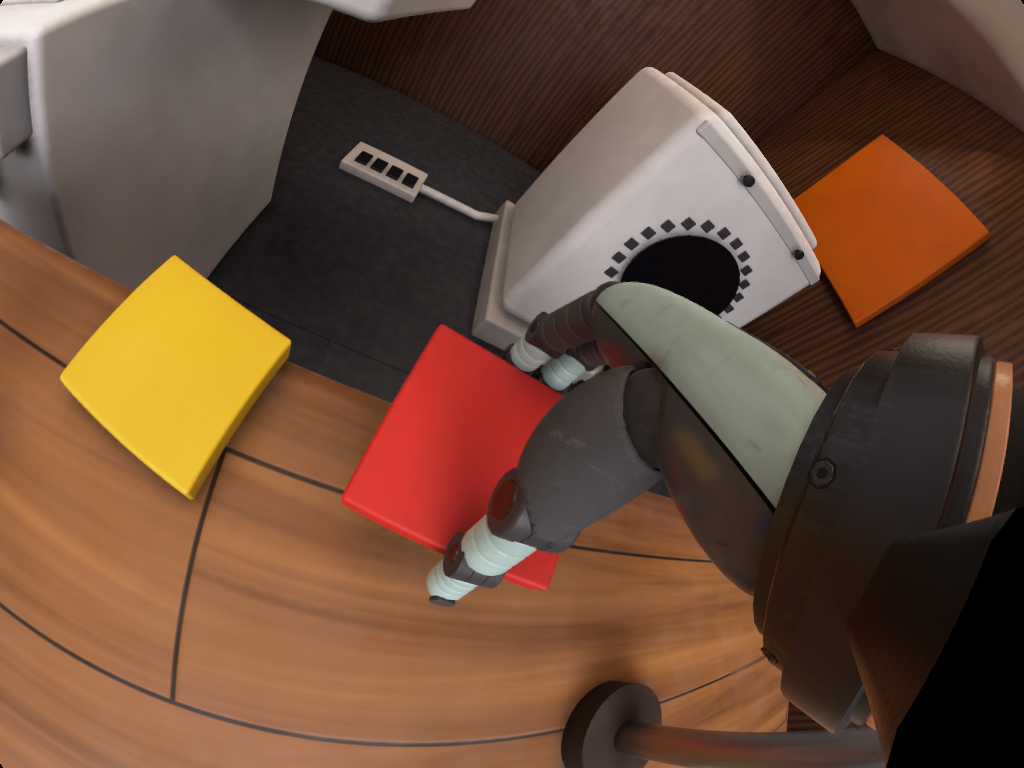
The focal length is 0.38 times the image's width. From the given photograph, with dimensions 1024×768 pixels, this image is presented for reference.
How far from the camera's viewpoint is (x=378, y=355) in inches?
44.73

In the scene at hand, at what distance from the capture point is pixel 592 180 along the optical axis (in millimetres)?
1075

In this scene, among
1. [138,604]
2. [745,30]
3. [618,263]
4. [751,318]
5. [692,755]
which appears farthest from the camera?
[745,30]

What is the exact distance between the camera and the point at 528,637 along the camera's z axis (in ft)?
0.590

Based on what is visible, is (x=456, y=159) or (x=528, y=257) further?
(x=456, y=159)

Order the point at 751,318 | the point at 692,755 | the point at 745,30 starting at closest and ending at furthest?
the point at 692,755, the point at 751,318, the point at 745,30

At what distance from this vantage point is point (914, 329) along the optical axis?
0.928 metres

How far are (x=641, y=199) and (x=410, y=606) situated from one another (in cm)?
105.7

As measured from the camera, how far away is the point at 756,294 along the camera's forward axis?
44.77 inches

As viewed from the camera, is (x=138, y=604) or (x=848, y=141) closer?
(x=138, y=604)

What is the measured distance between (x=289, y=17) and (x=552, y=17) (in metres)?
1.880

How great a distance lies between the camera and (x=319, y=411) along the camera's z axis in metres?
0.173

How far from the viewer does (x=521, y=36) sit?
1.647m

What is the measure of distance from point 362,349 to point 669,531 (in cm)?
103.8

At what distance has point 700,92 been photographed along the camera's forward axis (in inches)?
33.45

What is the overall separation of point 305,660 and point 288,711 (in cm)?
2.7

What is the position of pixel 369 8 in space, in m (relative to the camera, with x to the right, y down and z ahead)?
(-0.163, -0.430, 0.267)

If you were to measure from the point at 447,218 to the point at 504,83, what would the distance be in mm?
1224

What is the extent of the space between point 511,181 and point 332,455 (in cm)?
236.8

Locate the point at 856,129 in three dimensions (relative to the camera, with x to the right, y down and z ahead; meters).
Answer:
(2.027, -1.498, 1.237)

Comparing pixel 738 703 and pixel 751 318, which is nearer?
pixel 738 703

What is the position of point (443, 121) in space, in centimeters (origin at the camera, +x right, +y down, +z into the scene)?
(-44.7, -171.2, 207.6)

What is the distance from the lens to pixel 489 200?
1.901 m
